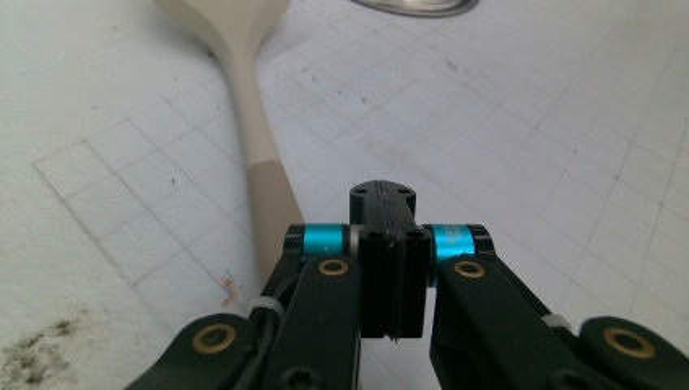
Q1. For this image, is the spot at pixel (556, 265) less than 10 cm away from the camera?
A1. no

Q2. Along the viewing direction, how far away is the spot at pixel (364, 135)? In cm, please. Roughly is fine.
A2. roughly 18 cm

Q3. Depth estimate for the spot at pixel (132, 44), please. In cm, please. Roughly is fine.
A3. roughly 19 cm

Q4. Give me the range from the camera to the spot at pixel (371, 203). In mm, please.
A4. roughly 87 mm

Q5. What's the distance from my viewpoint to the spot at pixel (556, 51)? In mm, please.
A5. roughly 260 mm

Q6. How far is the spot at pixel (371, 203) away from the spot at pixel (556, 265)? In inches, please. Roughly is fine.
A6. roughly 4 in

